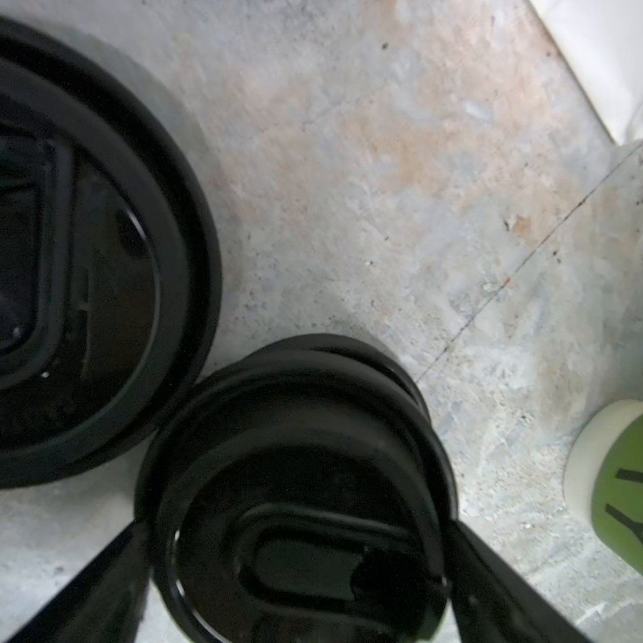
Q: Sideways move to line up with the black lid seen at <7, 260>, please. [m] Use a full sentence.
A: Measured left/right from the fingertips, the black lid seen at <7, 260> sits 0.051 m left.
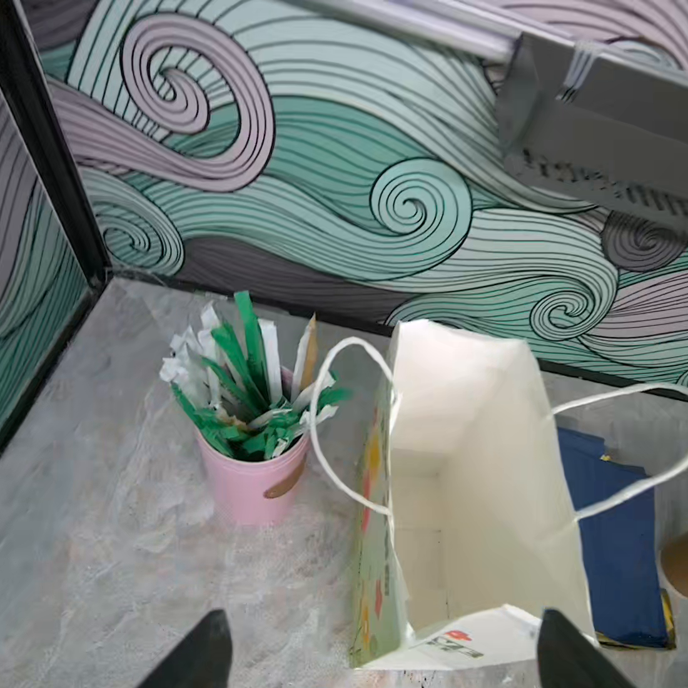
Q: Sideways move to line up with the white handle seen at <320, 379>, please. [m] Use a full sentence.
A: Measured left/right from the fingertips, the white handle seen at <320, 379> sits 0.048 m left.
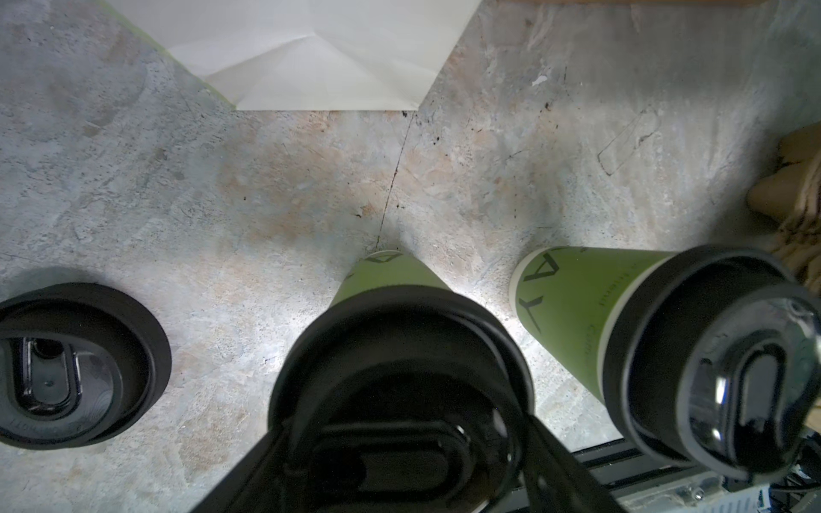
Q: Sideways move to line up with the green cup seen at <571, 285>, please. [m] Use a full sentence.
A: Measured left/right from the fingertips, the green cup seen at <571, 285> sits 0.090 m right.
